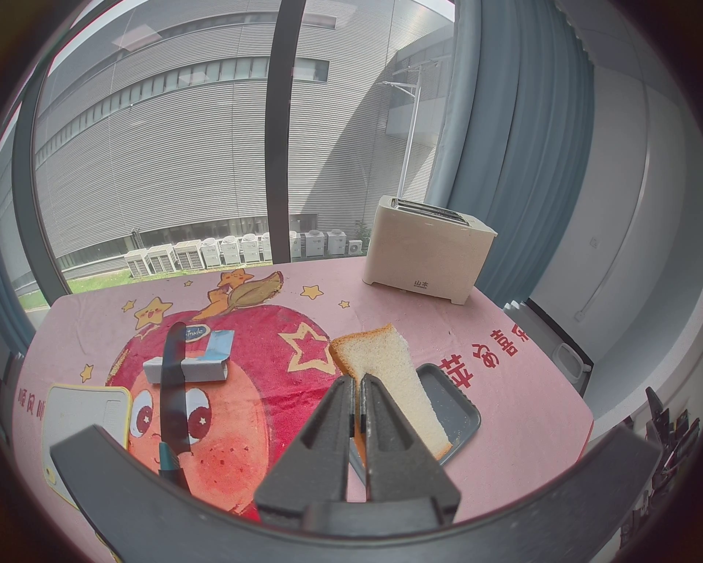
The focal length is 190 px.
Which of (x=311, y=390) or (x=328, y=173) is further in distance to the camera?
(x=328, y=173)

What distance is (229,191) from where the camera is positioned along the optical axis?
0.526 m

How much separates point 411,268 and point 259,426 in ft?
1.087

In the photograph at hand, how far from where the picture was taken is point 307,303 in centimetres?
32.5

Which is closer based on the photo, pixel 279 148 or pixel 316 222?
pixel 279 148

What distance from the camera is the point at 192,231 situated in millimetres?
558

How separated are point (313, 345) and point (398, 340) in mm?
184

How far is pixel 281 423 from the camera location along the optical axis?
6.68 inches

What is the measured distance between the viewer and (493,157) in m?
0.494

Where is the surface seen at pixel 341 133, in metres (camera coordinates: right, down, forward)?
(-0.030, -0.472, 0.514)

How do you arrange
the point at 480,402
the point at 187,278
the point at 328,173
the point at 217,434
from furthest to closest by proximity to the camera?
the point at 328,173, the point at 187,278, the point at 480,402, the point at 217,434

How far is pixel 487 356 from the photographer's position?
0.271 m

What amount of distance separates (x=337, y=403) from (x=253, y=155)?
678 mm

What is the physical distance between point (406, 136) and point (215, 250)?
31.96 inches

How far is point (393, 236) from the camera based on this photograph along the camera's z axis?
1.058ft

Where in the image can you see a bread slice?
(387, 367)

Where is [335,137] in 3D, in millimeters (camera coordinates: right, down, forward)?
(-48, -458, 517)

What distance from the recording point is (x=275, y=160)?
0.485 metres
